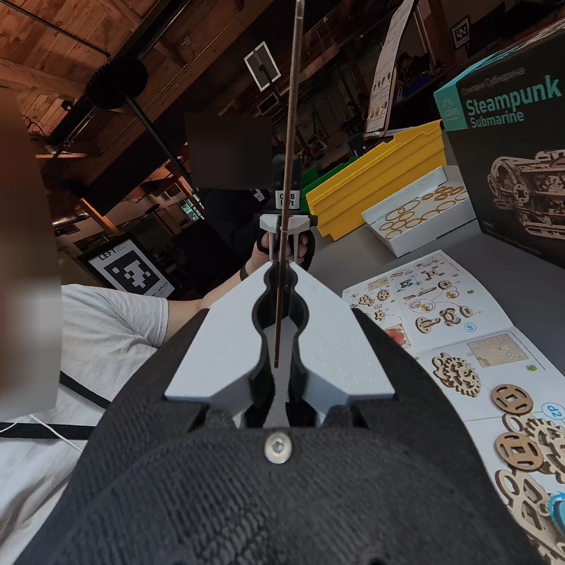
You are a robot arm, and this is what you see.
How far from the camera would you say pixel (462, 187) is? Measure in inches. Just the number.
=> 16.1
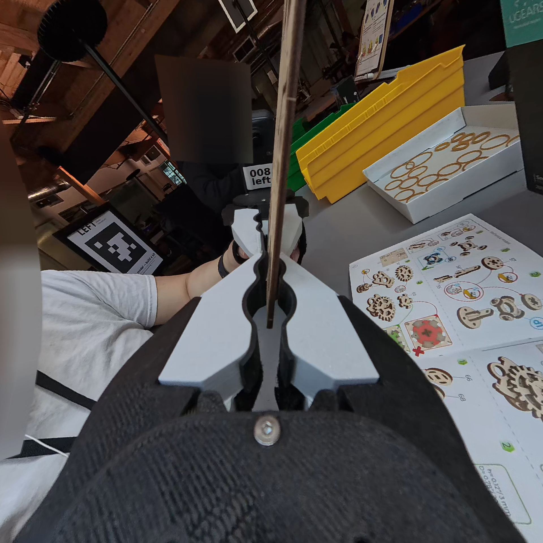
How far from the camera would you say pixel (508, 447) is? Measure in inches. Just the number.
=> 4.9
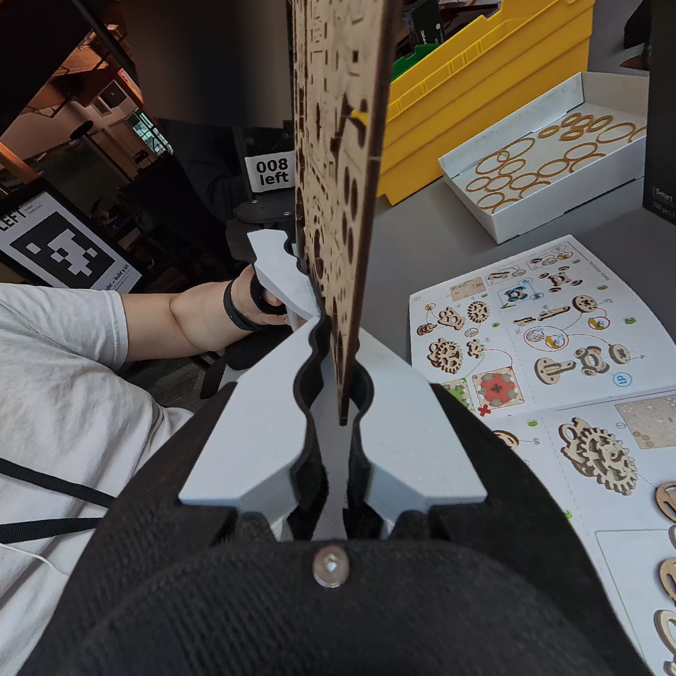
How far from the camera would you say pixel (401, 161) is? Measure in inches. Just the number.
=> 17.0
